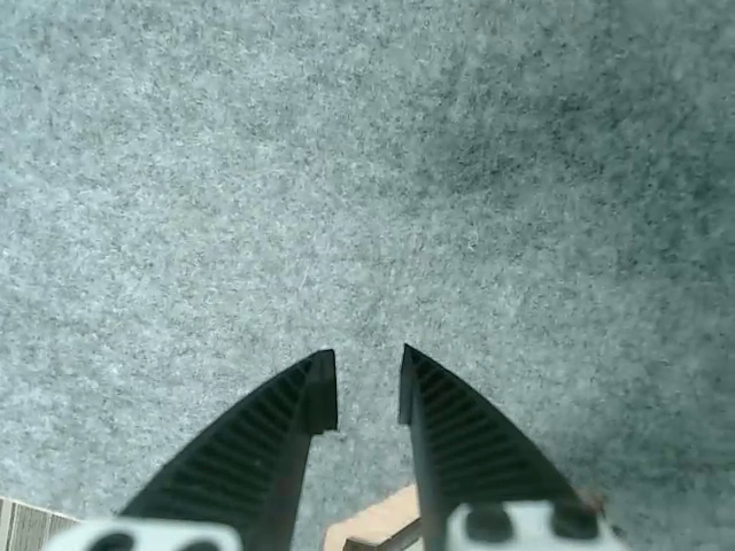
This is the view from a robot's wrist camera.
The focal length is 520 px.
Point <299, 96> appears at a camera distance of 18.8 centimetres.
Point <355, 56> appears at a camera distance of 18.3 centimetres.
Point <45, 326> appears at a camera distance of 21.8 centimetres.
